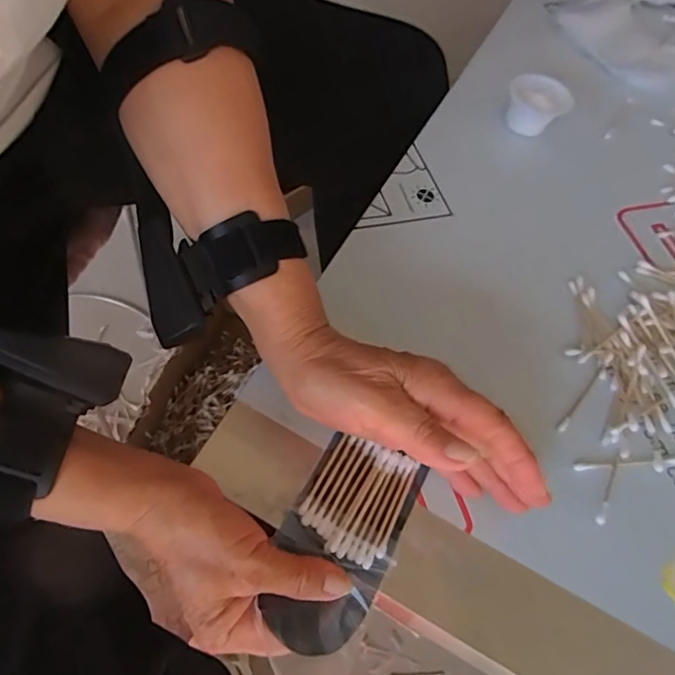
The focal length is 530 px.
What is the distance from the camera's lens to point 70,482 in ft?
0.74

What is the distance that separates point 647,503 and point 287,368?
241mm

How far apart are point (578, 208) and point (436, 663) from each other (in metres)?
0.57

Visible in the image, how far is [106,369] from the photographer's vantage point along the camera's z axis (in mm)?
261

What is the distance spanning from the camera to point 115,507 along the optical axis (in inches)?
9.11

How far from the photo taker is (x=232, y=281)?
0.29m

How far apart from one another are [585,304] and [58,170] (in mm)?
408

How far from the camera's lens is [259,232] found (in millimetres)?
282

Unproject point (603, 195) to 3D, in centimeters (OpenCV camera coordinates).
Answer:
(21.4, -11.4, 48.8)

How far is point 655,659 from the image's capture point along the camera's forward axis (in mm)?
295

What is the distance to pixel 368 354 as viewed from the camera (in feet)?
0.90

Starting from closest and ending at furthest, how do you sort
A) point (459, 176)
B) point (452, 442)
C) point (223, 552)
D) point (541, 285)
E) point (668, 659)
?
1. point (223, 552)
2. point (452, 442)
3. point (668, 659)
4. point (541, 285)
5. point (459, 176)

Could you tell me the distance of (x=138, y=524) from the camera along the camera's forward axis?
23.8cm

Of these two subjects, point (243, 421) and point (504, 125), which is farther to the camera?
point (504, 125)

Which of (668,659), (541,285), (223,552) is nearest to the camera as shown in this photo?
(223,552)

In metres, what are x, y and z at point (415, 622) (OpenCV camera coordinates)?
(0.042, 0.159, 0.288)

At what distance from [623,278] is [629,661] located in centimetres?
26.8

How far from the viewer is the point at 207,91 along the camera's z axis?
0.27 meters

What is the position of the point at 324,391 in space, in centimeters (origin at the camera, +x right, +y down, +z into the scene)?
(-0.8, 2.8, 26.7)

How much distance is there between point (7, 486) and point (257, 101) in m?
0.23

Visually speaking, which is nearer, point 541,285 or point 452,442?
point 452,442

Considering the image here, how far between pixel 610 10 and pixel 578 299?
387mm
